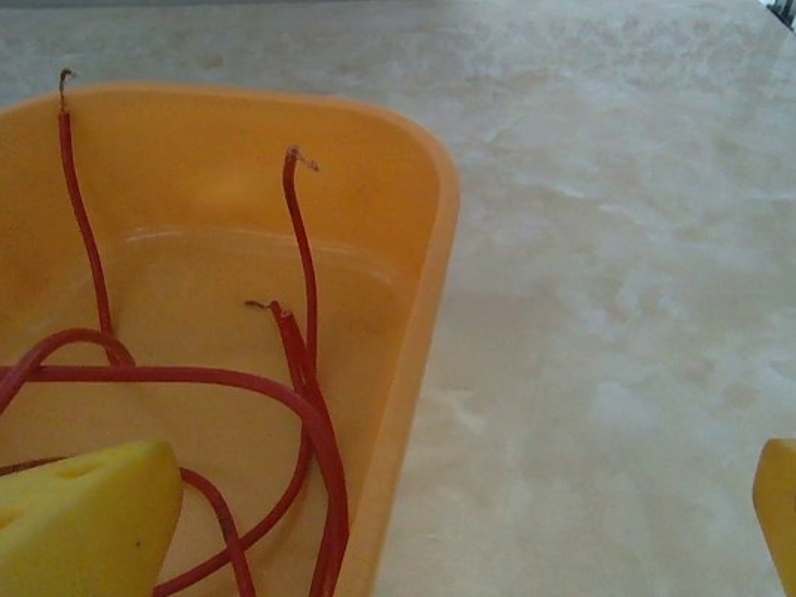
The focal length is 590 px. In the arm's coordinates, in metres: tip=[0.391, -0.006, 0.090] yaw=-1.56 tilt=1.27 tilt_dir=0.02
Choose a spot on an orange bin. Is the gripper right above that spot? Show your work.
Orange bin: at (177, 162)
Spot straight below the gripper: below the picture
Gap right in the picture ~ -0.106 m
Gap up in the picture ~ 0.131 m
Picture right, in the arm's axes = (cos(yaw), sin(yaw)) = (cos(-1.56), sin(-1.56)) = (0.011, -1.000)
Picture up, in the arm's axes = (-sin(yaw), cos(yaw)) = (1.000, 0.011)
Move = gap right * picture right + gap up * picture up = -0.106 * (0.011, -1.000) + 0.131 * (1.000, 0.011) = (0.130, 0.107) m
Goal = tip + move = (0.391, -0.006) + (0.130, 0.107) = (0.521, 0.101) m
Distance to move = sqrt(0.130**2 + 0.107**2) = 0.168 m
Lined up (within 0.02 m)? 0.168 >= 0.02, so no
